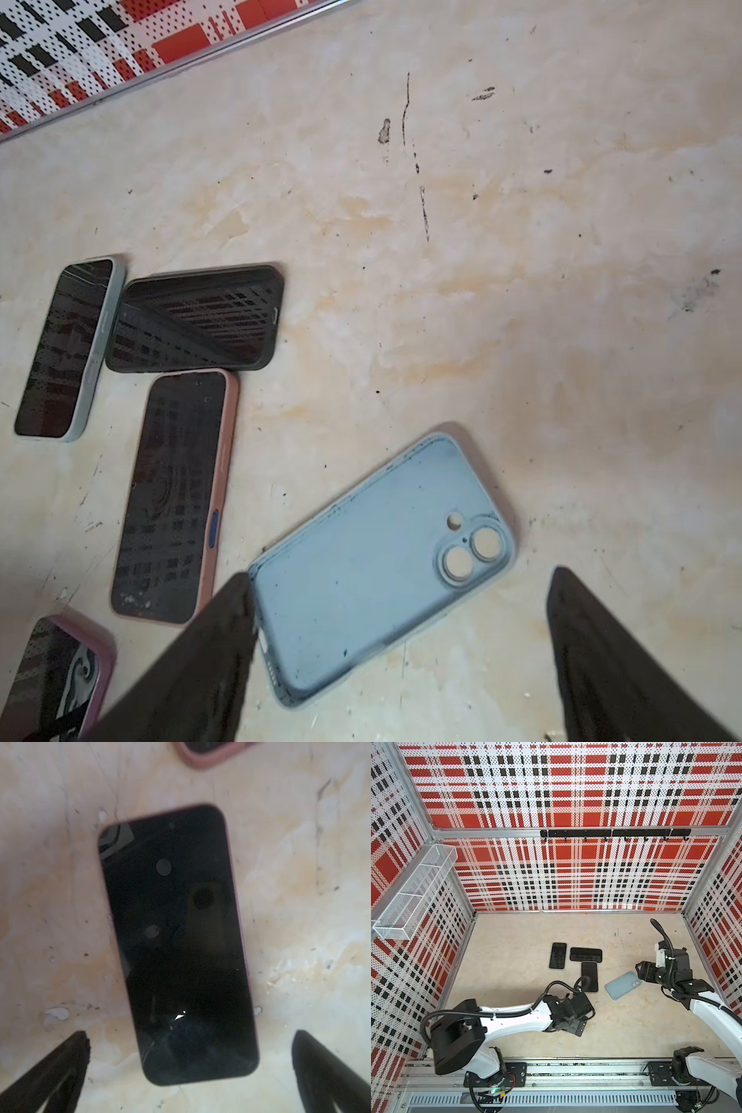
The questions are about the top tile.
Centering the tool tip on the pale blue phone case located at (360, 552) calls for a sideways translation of 18mm left.
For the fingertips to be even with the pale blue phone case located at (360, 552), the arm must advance 100mm.
